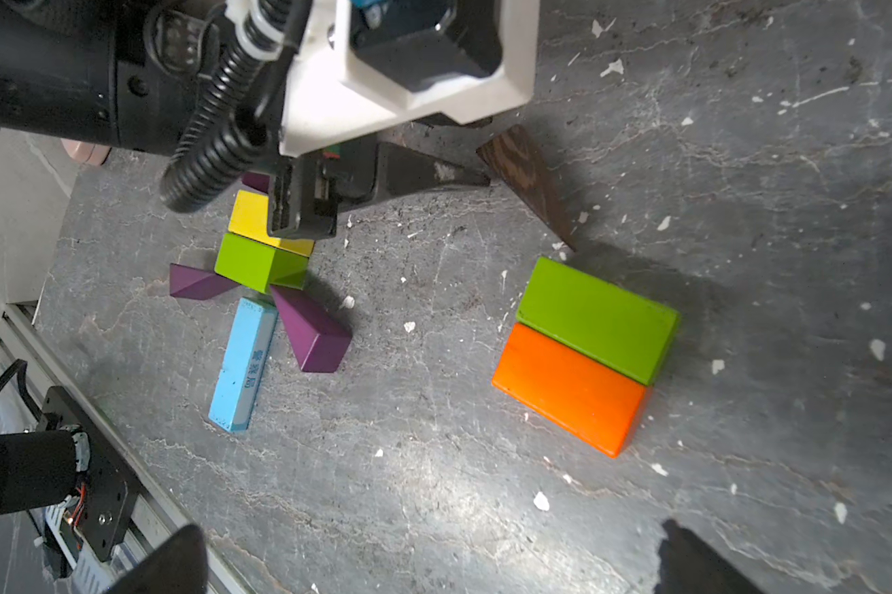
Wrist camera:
**Question:** left or right for the green brick @ (x=596, y=321)
Use a full sentence.
**Answer:** To center on the green brick @ (x=596, y=321), the arm must translate right.

**Question:** How far forward is the green brick @ (x=596, y=321), measured from the fingertips along where the gripper points? Use a full sentence.
**Answer:** The approach depth from the fingertips to the green brick @ (x=596, y=321) is about 4 in.

